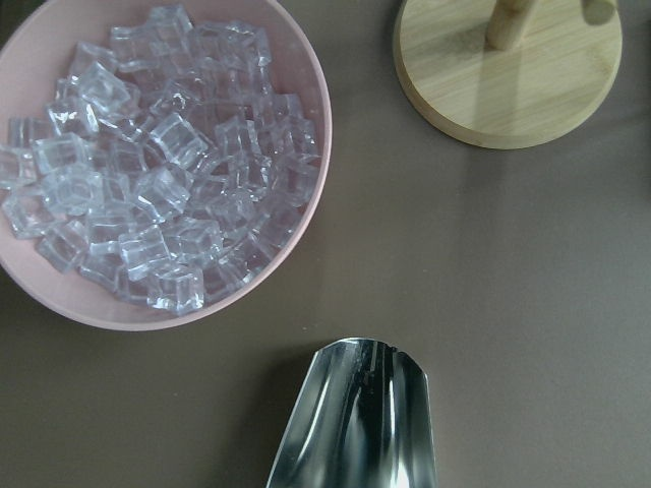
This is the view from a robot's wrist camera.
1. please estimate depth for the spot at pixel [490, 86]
316mm or so.
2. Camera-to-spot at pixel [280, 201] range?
Depth: 277mm.
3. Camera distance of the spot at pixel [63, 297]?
250mm, roughly.
